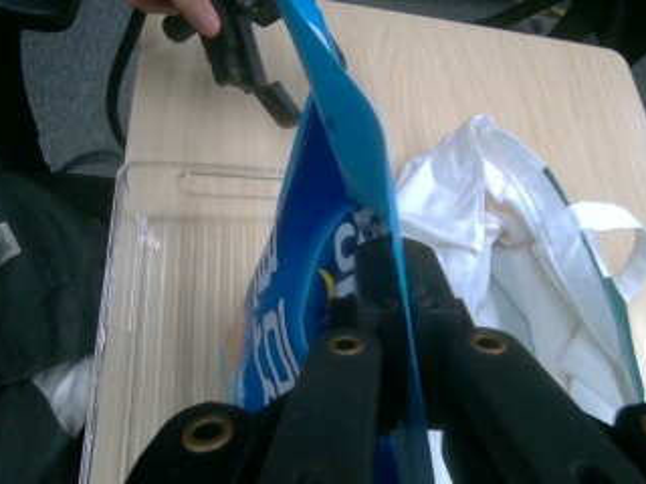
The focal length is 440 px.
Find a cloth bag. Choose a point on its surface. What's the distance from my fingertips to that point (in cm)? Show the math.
Where the fingertips would meet: at (383, 267), depth ≈ 11.2 cm
Cloth bag: at (479, 164), depth ≈ 35.8 cm
Ahead = object depth − fingertip depth = 35.8 − 11.2 = 24.6 cm
Right of the fingertips ≈ 9.8 cm
Down from the fingertips ≈ -7.0 cm
Total distance = √(ahead² + right² + down²) = √(24.6² + 9.8² + (-7.0)²) = 27.4 cm
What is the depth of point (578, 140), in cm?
50.6
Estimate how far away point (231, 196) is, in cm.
37.6
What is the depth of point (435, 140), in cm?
45.6
